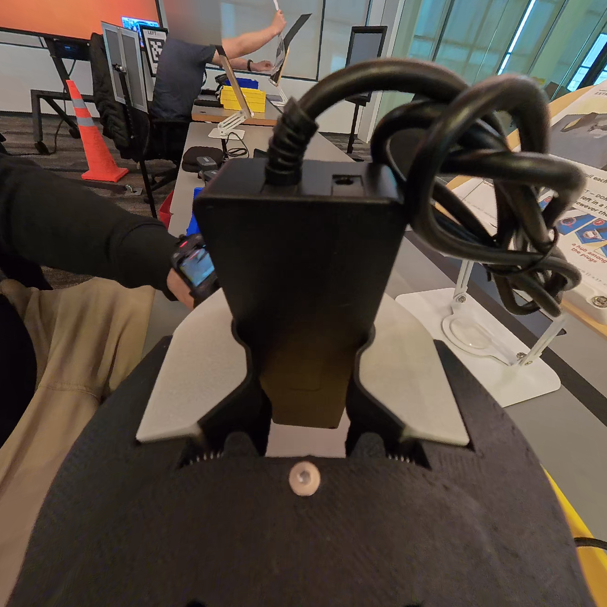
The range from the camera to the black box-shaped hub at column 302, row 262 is 6.9 cm.
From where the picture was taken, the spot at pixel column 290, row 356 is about 9.9 cm away.
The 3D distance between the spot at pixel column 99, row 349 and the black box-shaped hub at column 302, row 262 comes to 41.4 cm.
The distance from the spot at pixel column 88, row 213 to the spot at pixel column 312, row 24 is 534.8 cm.
